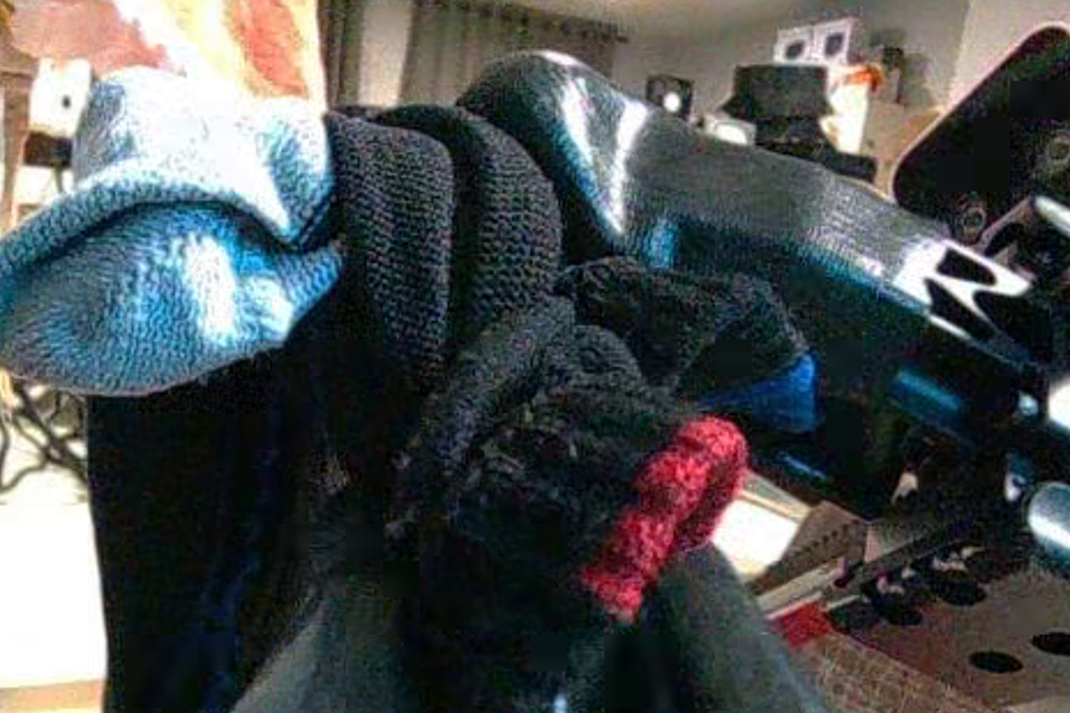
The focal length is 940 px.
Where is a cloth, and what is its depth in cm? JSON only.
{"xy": [185, 252], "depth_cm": 7.6}
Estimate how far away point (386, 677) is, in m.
0.063
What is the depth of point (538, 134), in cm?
10.1
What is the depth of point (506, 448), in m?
0.067
